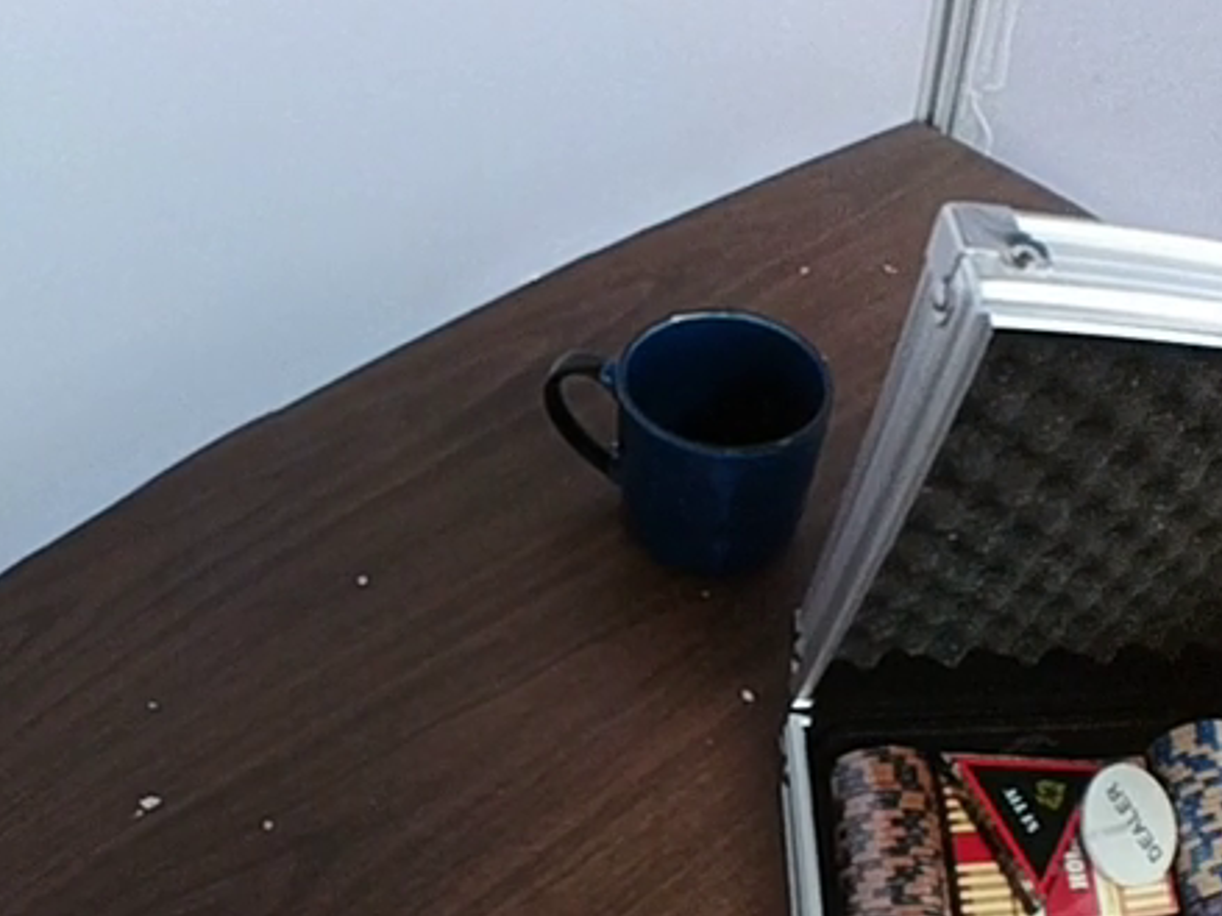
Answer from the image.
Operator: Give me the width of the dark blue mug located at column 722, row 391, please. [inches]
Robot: Probably around 4.0 inches.
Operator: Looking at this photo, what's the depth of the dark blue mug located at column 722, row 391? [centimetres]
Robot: Somewhere near 40.8 centimetres.
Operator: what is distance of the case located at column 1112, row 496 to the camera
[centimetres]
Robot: 22.6 centimetres from the camera.
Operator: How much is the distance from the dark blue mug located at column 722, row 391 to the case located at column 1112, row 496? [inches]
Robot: About 8.1 inches.
